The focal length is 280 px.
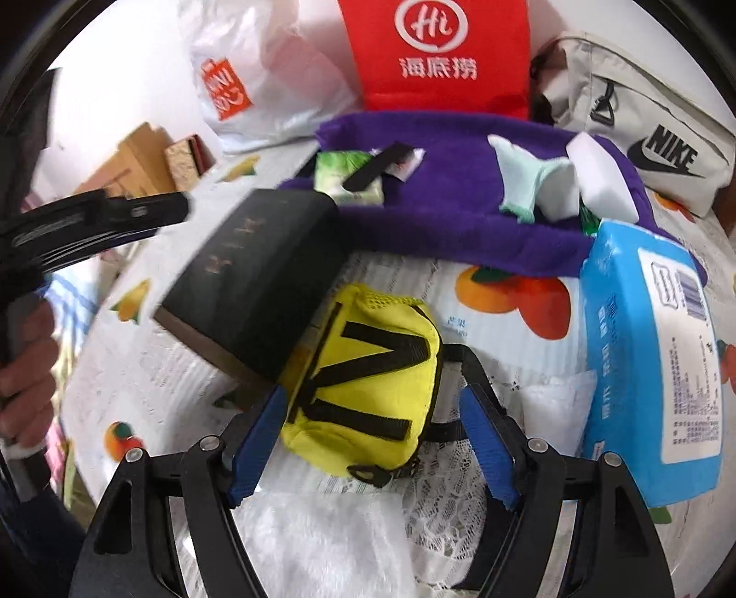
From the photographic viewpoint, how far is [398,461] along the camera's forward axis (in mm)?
115

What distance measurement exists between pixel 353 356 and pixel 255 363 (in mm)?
53

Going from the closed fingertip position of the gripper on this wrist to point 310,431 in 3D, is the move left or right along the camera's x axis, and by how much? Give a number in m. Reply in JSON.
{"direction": "left", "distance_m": 0.032}

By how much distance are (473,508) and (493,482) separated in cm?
6.6

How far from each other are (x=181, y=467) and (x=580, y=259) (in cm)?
23.2

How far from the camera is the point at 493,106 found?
0.851 feet

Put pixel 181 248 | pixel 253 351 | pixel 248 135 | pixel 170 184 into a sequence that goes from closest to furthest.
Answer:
pixel 253 351, pixel 181 248, pixel 248 135, pixel 170 184

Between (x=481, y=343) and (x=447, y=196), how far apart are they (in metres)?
0.137

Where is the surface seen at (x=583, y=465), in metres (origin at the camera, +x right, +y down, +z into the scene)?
(0.066, 0.048, 0.061)

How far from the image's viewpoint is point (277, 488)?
0.134 m

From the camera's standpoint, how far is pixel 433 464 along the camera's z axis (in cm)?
13.0

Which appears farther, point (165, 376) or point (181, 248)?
point (181, 248)

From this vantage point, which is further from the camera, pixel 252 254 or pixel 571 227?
pixel 571 227

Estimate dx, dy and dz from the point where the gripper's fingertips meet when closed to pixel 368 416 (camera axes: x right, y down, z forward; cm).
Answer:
(-0.4, 1.3, 0.2)

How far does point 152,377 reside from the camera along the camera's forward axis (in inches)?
7.36

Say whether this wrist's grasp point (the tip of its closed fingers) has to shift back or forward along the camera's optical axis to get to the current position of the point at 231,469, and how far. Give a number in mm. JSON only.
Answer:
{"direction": "back", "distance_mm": 66}

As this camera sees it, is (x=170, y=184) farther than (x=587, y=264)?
Yes

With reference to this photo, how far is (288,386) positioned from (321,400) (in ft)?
0.126

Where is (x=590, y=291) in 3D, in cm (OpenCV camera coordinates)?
(14.0, -1.4, 14.3)

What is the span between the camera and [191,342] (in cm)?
12.2

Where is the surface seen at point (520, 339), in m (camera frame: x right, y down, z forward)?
(0.090, 0.016, 0.157)

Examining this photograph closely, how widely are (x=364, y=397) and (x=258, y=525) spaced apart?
4.14 inches

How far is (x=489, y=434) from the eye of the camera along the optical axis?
0.079 m

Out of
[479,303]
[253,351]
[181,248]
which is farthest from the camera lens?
[181,248]

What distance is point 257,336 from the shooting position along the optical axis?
13.8 centimetres

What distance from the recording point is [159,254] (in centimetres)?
28.3

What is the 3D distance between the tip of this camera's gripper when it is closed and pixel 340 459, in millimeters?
37
